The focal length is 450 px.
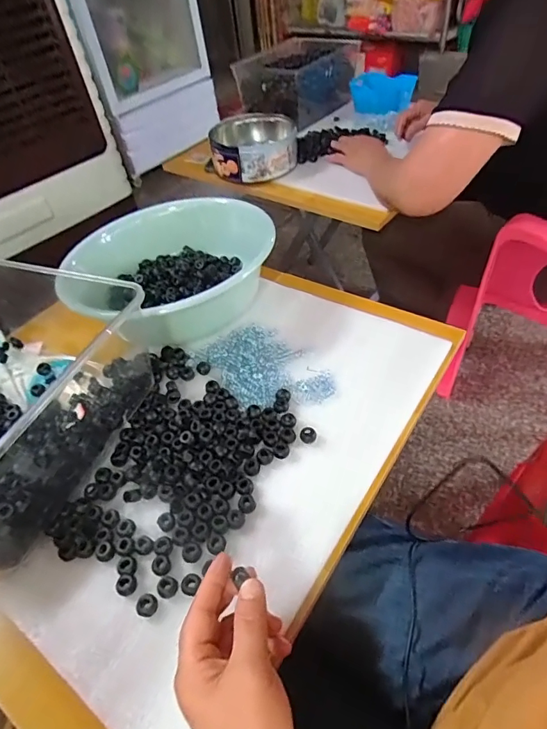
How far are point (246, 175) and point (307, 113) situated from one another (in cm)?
31.4

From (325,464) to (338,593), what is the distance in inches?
4.77

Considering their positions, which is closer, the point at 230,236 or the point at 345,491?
the point at 345,491

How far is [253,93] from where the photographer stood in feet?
3.45

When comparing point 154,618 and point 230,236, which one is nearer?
point 154,618

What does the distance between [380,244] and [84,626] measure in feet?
2.64

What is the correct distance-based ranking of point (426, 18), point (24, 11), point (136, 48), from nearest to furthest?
point (24, 11), point (136, 48), point (426, 18)

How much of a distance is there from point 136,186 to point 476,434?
5.520ft

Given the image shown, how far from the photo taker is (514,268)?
79.6cm

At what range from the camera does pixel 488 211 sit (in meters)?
0.81

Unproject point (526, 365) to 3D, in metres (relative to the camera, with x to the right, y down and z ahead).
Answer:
(0.638, 0.002, 1.126)

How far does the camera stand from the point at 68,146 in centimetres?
109.5

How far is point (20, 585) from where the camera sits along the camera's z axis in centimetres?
41.1

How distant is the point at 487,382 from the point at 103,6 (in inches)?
69.88

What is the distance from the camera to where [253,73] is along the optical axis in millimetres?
1018

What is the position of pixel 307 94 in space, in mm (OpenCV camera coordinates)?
(81, -636, 1050)

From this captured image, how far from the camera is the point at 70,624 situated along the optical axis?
0.38 meters

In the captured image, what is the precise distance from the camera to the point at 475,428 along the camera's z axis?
1028 mm

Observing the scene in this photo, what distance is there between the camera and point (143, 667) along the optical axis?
355 millimetres

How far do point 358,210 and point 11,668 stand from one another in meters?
0.80

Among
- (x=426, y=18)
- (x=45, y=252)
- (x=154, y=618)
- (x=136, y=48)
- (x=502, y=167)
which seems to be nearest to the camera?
(x=154, y=618)

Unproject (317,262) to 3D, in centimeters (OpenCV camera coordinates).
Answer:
(14.7, -33.9, 149.0)

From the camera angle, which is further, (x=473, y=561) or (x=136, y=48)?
(x=136, y=48)
